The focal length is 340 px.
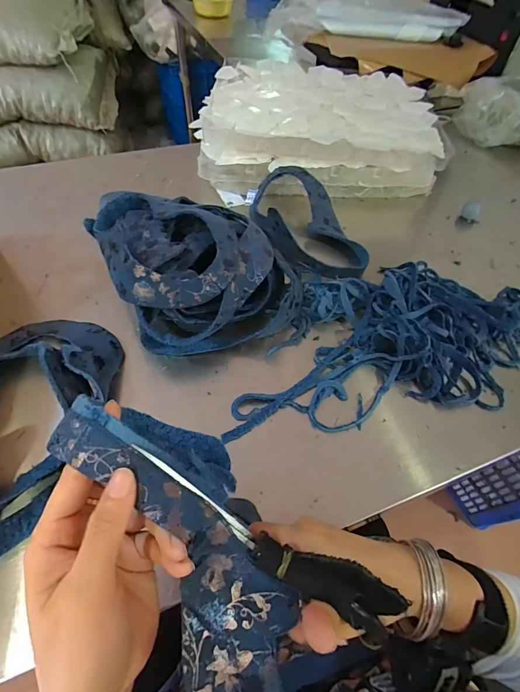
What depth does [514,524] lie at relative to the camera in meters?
1.04

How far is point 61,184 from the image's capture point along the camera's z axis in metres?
0.67

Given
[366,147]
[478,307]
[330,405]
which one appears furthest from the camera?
[366,147]

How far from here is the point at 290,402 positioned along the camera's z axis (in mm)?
406

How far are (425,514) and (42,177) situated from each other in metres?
1.43

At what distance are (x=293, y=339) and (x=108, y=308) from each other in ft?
0.88

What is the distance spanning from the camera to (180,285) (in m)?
0.39

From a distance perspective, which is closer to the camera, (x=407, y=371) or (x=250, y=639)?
(x=250, y=639)

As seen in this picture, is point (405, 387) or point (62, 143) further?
point (62, 143)

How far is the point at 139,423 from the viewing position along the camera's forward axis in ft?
0.84

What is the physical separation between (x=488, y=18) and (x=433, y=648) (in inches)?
54.24

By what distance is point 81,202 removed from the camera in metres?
0.65

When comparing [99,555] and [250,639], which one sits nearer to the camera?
[99,555]

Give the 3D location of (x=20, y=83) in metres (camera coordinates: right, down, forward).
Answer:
(-1.260, -1.383, 1.793)

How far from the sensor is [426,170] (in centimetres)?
66.3

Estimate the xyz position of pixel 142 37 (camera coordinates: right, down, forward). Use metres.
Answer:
(-0.695, -1.831, 2.024)

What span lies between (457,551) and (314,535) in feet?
4.11

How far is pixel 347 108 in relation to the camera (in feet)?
2.36

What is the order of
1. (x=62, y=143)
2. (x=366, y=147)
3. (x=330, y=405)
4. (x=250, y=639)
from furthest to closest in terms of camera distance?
(x=62, y=143) > (x=366, y=147) > (x=330, y=405) > (x=250, y=639)

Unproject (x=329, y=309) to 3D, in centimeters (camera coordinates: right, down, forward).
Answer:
(9.8, -5.1, 47.9)

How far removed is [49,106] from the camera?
6.069ft

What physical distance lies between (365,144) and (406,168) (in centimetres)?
9.3

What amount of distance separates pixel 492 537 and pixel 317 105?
133.5 cm
